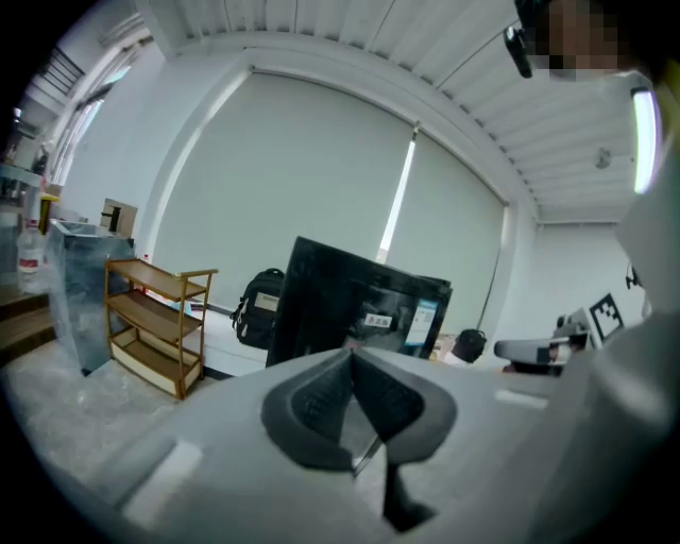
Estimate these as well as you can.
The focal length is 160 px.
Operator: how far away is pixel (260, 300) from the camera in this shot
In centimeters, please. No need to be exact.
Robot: 83 centimeters.
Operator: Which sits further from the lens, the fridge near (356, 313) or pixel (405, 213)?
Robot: Pixel (405, 213).
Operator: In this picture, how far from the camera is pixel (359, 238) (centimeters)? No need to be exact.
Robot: 121 centimeters.
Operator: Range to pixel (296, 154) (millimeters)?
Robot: 1006 millimeters.
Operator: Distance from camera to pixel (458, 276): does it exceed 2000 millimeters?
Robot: No.
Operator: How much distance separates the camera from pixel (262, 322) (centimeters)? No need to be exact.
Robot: 82 centimeters.
